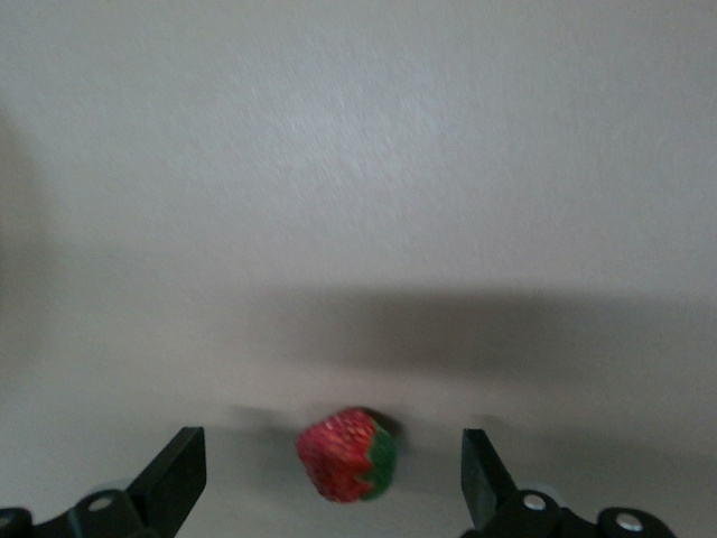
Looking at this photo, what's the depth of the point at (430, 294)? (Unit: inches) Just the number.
6.4
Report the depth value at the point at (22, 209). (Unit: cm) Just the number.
18.3
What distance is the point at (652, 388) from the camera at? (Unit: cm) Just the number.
15.6
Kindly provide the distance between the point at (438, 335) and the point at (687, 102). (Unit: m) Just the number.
0.116
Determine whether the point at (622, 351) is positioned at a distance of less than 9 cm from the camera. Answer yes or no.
No
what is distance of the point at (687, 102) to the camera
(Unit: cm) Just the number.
14.5
